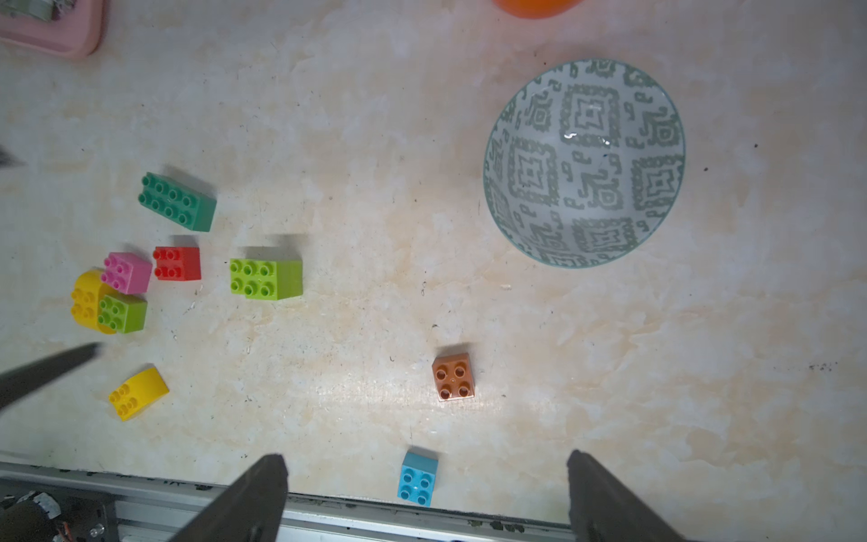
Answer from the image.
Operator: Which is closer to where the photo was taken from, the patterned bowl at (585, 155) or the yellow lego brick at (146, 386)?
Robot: The patterned bowl is nearer the lens.
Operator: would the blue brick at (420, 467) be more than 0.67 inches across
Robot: Yes
